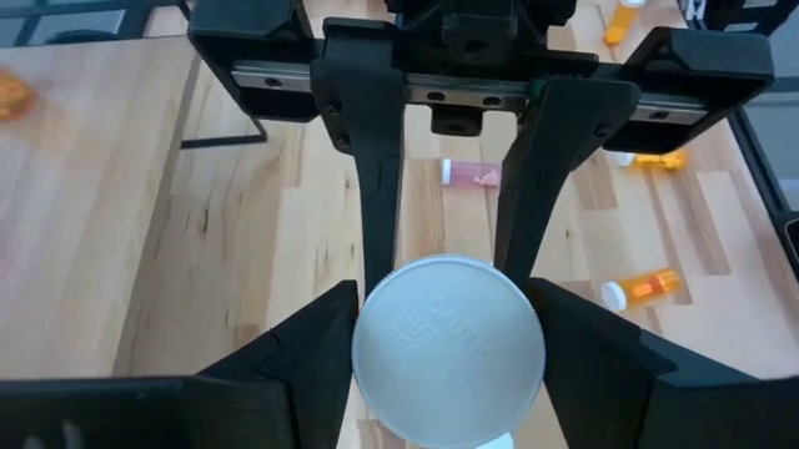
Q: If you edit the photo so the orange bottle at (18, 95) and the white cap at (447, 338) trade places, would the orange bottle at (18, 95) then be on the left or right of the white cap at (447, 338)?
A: right
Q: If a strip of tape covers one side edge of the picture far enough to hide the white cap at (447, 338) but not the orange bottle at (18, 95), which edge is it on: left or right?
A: right
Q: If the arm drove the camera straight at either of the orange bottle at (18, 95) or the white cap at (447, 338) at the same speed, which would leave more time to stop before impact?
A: the orange bottle
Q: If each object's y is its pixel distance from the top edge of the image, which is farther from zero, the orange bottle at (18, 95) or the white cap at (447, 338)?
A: the white cap
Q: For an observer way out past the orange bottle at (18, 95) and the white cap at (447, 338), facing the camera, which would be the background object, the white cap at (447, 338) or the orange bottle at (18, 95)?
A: the white cap
